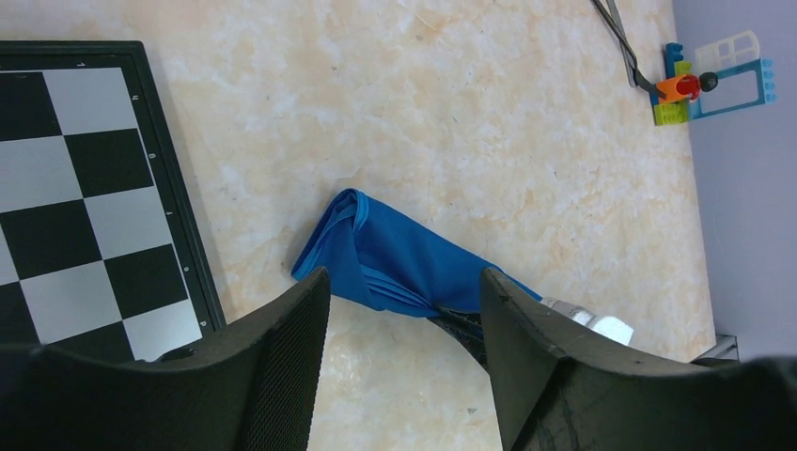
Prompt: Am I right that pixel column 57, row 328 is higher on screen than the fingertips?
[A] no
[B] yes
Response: [A]

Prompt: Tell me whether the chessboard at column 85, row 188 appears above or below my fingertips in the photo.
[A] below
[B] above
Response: [B]

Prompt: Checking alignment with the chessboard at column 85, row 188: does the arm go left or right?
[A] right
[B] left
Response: [B]

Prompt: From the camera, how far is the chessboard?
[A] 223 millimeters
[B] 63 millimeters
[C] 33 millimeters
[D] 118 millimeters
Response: [A]

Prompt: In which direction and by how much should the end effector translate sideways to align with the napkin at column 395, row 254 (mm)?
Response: 8 millimeters left

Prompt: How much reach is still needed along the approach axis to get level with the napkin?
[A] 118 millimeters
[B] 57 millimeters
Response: [A]

